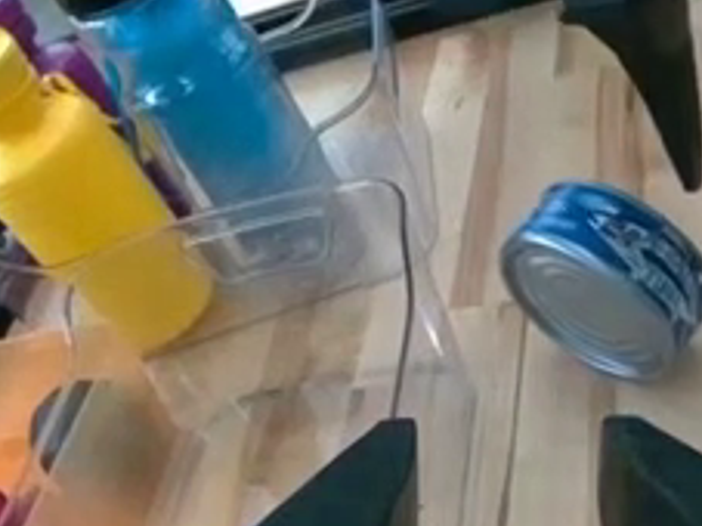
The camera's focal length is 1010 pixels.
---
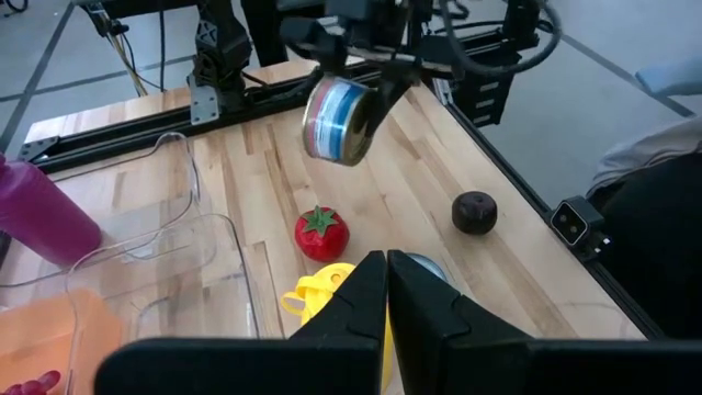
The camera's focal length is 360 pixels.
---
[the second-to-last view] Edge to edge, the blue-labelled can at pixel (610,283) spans 8 cm.
